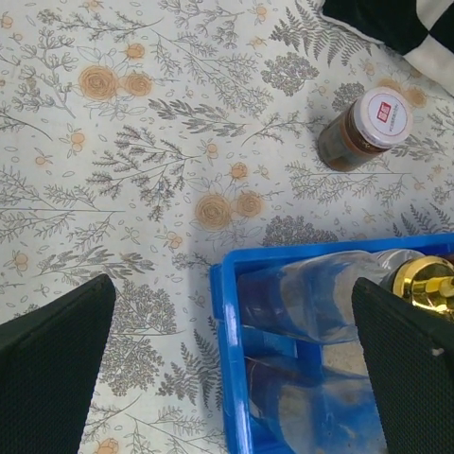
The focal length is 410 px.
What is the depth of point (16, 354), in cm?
8.3
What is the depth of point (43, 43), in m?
0.418
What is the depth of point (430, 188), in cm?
51.8
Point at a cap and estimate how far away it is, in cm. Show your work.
Pixel: (381, 113)
Endpoints: (369, 91), (395, 144)
Size in the image = √((395 - 369)² + (144 - 91)²) = 59 px
True size ≈ 5.8 cm
Depth = focal length · true size / size in the image = 410 · 5.8 / 59 = 40.3 cm
